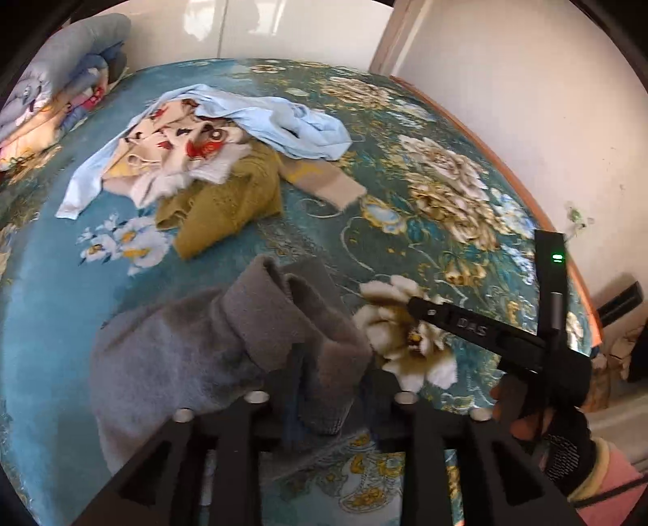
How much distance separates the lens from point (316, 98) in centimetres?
56.3

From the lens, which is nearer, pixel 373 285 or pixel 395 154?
pixel 373 285

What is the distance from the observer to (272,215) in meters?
0.311

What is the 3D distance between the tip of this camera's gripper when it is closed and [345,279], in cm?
17.0

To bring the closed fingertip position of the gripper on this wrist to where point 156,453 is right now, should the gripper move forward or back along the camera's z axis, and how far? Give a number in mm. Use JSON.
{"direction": "back", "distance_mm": 85}

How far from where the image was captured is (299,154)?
35.9cm

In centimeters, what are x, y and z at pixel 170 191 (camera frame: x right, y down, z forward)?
(-19.9, -11.9, 25.9)

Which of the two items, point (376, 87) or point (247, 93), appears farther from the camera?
point (376, 87)

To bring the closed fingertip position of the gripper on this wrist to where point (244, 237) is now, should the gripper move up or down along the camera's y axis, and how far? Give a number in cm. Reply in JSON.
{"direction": "up", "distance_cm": 9.2}

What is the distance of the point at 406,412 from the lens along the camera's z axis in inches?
2.80

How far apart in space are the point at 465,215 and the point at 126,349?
23.37 inches

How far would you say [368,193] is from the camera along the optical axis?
38.8cm

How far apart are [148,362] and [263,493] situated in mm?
156

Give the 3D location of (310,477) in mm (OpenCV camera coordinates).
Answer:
(-15, 181, 183)

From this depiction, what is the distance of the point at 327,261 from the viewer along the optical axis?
0.981 ft

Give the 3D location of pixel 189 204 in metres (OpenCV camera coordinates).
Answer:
(-0.167, -0.098, 0.264)

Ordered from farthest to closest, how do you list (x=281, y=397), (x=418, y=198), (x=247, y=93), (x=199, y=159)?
(x=247, y=93), (x=418, y=198), (x=199, y=159), (x=281, y=397)

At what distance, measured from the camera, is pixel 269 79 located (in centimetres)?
58.3

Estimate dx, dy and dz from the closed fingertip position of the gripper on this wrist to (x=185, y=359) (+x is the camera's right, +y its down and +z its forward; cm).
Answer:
(-10.8, 2.3, 3.5)

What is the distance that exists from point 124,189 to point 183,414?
35.8cm

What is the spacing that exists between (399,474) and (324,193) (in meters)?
0.377

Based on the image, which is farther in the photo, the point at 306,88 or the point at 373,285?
the point at 306,88

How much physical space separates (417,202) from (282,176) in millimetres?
245

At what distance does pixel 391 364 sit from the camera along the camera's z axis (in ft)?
0.836

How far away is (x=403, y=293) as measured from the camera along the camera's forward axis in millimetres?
307

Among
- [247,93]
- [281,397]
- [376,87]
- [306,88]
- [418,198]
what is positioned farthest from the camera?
[376,87]

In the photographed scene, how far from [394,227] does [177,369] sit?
336mm
